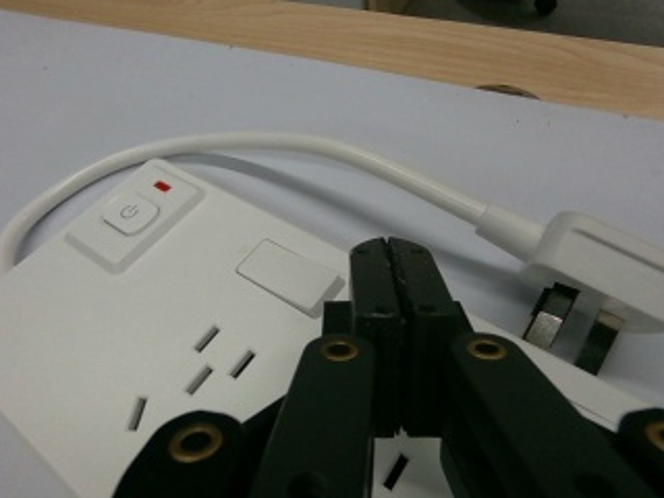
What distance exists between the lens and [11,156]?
0.707 ft

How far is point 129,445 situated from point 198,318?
33 mm

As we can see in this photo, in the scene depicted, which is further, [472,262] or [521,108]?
[521,108]

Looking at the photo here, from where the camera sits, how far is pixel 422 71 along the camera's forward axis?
26.0 cm

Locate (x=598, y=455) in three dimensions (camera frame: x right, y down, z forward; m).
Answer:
(0.030, 0.023, 0.049)

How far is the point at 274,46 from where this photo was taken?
29.4 centimetres

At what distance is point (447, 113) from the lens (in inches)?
7.91

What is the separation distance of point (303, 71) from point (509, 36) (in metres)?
0.137

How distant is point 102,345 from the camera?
120mm

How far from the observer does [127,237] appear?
0.139m

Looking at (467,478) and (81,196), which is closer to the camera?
(467,478)

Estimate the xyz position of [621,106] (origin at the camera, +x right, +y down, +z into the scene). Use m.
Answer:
(0.148, -0.073, 0.224)

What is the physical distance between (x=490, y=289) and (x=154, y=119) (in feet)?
0.572

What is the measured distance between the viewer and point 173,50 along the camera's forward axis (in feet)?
0.845

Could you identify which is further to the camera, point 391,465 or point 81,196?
point 81,196

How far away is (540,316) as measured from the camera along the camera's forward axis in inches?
4.64

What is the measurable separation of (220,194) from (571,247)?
0.105 m

